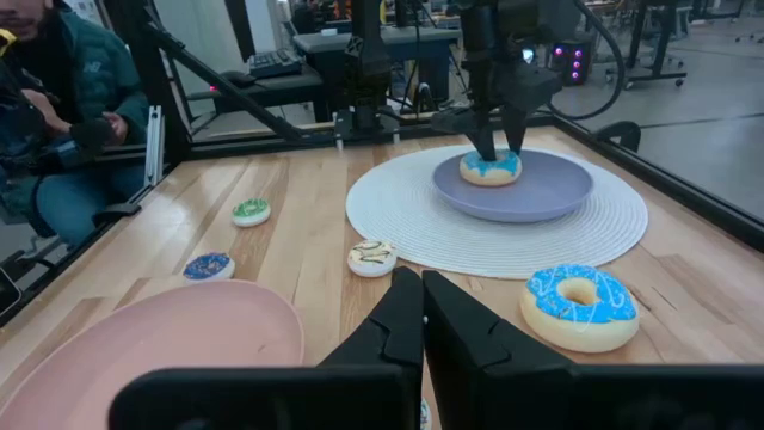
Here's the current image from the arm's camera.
Teleop check — nudging the hand 27 cm forward, would it still be short of the pink plate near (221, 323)? no
Teleop check — nudging the hand 30 cm forward, would it still be short of the blue donut near (614, 308)? no
How far sideways must you move the gripper to be aligned with the pink plate? It's 15.0 cm left.
The gripper should point straight at the blue donut near (614, 308). How far must it move in each in-plane direction? Adjust 15.7 cm right and 10.6 cm down.
In the wrist camera image, does the gripper need to move up or down to point straight at the pink plate? Down, in the camera frame.
